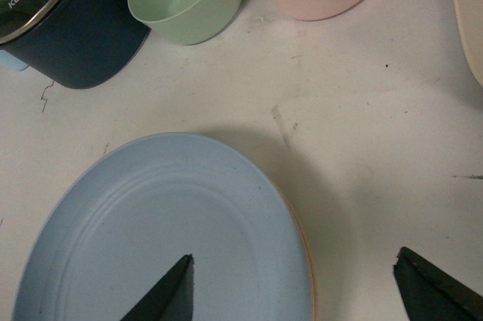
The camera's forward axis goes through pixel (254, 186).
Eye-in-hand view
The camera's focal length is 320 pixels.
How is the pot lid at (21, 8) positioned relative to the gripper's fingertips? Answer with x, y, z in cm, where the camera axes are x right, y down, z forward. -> (-22.1, -18.5, 18.7)
